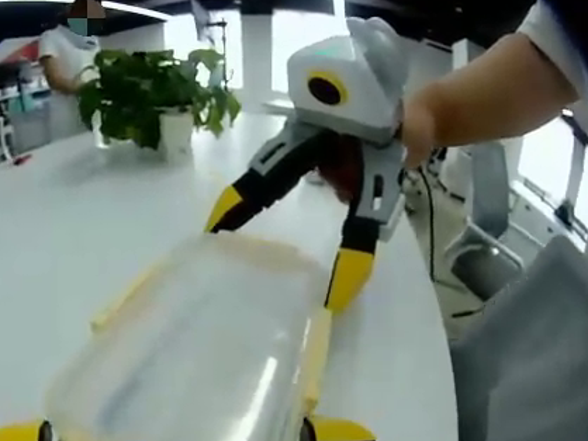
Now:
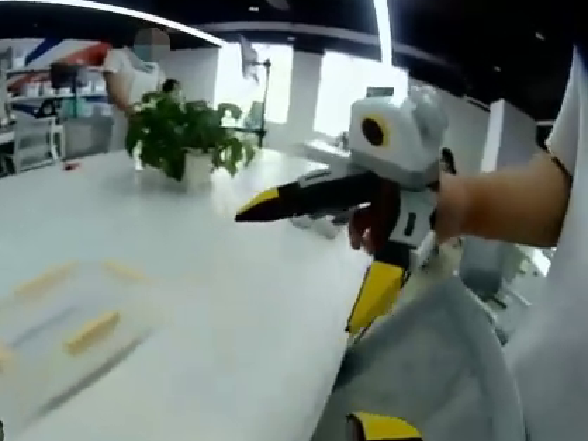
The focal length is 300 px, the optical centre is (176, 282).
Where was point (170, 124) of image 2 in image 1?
[135, 80]
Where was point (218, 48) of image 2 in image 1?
[163, 22]
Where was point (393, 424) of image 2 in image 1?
on the gripper
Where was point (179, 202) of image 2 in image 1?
[155, 176]
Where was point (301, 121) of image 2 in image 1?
[258, 84]
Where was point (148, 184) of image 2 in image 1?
[116, 161]
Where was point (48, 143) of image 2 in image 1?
[0, 146]
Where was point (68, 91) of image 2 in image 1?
[13, 91]
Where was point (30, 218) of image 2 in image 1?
out of view
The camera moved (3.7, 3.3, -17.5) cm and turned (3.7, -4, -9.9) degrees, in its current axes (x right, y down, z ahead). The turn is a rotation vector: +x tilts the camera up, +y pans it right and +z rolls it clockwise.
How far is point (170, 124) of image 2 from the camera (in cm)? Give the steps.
In image 1: (135, 80)
Lens distortion: too large to triangulate
Depth by eye ≈ 70.6 cm
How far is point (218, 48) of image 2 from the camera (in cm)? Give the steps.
In image 1: (163, 22)
Lens distortion: too large to triangulate
Depth by eye ≈ 472.3 cm
